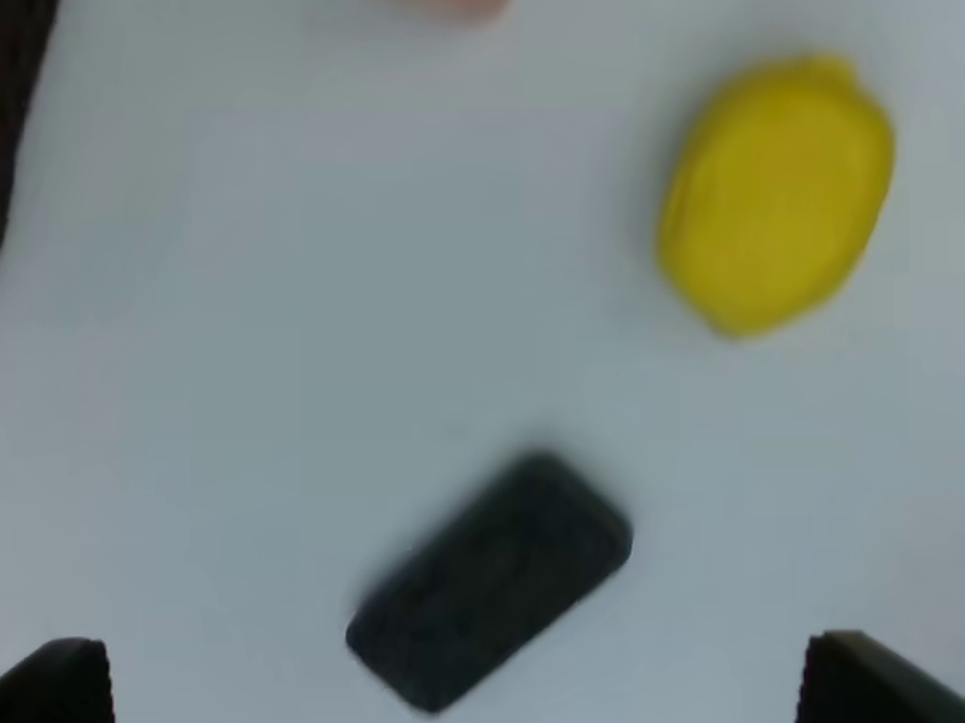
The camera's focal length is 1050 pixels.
lemon visible	true
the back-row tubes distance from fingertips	not in the image
lateral correction for the eraser at (490, 580)	right
